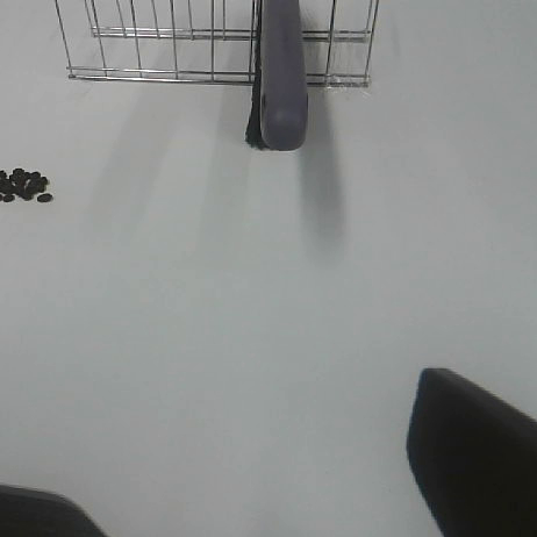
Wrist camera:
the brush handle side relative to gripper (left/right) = Right.
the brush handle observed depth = 356 mm.
